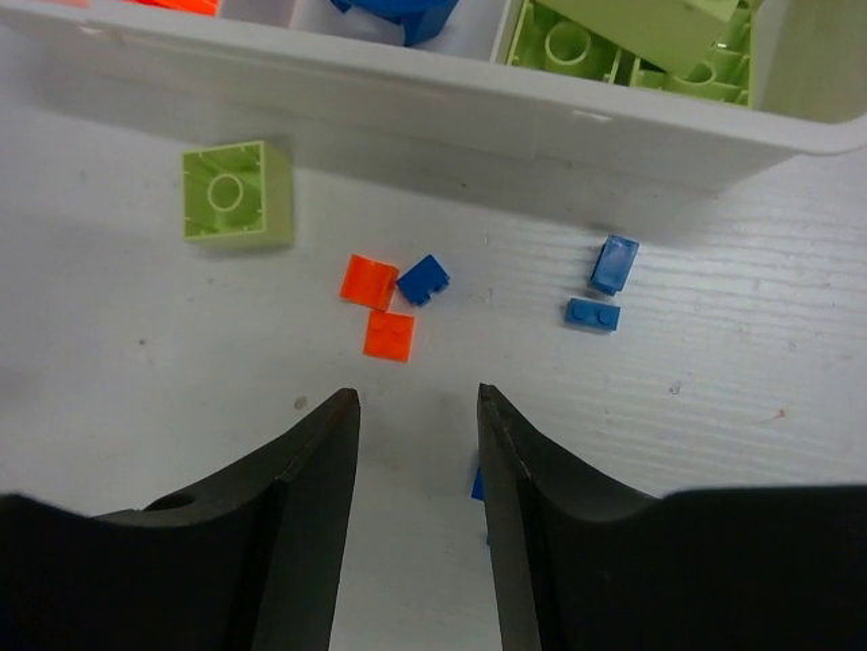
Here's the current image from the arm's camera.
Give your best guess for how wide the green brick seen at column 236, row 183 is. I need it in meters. About 0.036 meters.
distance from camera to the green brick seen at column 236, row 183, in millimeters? About 181 millimeters.
